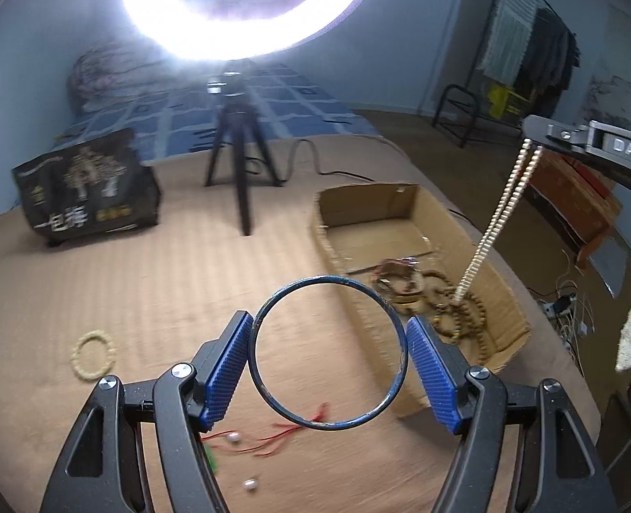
The distance of point (319, 69) from the tripod at (238, 179) is about 1.503 m.
Of point (319, 69) and the tripod at (238, 179), the one nearer the lens is the tripod at (238, 179).
The 3D distance between the cardboard box at (371, 201) and point (333, 339) comes to 0.193 m.
The distance from the camera to the cardboard box at (371, 201) is 0.360 m.
The camera depth at point (129, 271) is 0.282 m.
Along the camera's viewing axis, point (217, 157) is 0.368 m out.
The distance between the lens and point (205, 411) is 0.065 m.
Of point (548, 352) and point (464, 222), the camera is closer to point (548, 352).
